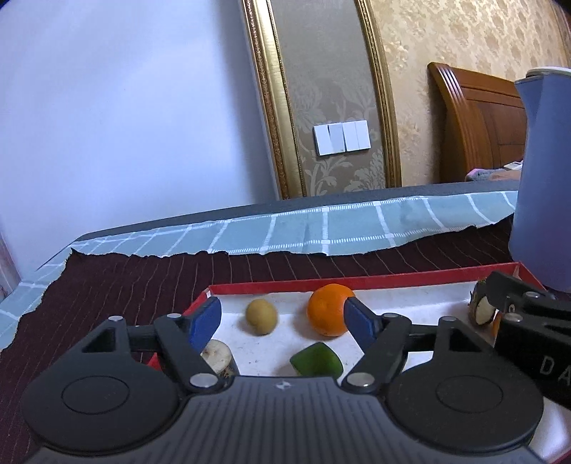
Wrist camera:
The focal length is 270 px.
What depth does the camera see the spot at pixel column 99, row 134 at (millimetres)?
705 millimetres from the camera.
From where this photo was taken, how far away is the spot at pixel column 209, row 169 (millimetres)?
Estimated at 815 millimetres.
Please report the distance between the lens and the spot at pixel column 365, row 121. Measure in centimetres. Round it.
Roughly 74 centimetres from the viewpoint.
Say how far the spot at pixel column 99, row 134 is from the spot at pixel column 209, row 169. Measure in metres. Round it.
Approximately 0.43 metres.
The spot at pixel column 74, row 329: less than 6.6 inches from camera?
No.
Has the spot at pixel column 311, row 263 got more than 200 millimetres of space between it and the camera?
Yes.
